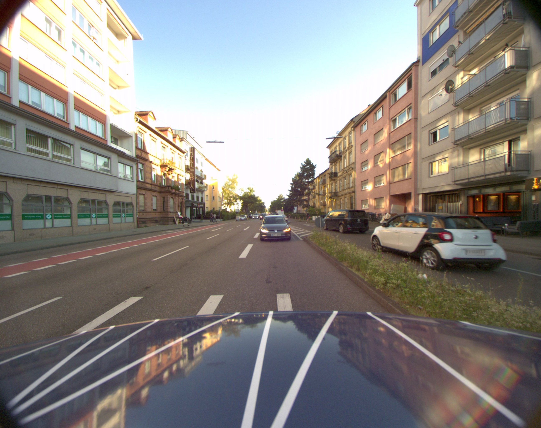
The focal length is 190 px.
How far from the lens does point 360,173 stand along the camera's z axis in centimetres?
2975

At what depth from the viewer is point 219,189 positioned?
174 ft

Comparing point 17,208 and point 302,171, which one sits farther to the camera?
point 302,171

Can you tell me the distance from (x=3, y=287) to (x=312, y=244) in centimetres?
995

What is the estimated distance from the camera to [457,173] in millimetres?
13549

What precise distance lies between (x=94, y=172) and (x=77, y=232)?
17.0 feet

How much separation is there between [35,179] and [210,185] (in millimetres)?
38348

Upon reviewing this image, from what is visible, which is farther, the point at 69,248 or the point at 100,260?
the point at 69,248

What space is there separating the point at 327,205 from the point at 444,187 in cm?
3122

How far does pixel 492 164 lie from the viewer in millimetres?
11124

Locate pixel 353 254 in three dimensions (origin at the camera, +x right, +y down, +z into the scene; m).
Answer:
(2.62, 1.24, 6.10)

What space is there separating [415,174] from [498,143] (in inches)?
238

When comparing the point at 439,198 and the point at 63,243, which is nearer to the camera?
the point at 63,243

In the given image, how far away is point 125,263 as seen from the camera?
23.3 feet

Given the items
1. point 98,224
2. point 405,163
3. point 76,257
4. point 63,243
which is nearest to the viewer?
point 76,257

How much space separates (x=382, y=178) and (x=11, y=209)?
32841 mm

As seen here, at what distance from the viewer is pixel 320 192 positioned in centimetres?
5497

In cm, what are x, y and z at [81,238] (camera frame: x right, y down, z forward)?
(-1450, 168, 1445)

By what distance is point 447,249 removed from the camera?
4500 millimetres

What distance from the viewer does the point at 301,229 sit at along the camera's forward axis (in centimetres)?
1943

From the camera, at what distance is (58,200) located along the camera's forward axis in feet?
47.7

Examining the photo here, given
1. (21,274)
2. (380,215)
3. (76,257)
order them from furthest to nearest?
(380,215) > (76,257) > (21,274)

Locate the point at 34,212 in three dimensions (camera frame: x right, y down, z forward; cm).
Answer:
(-1629, -25, 1308)
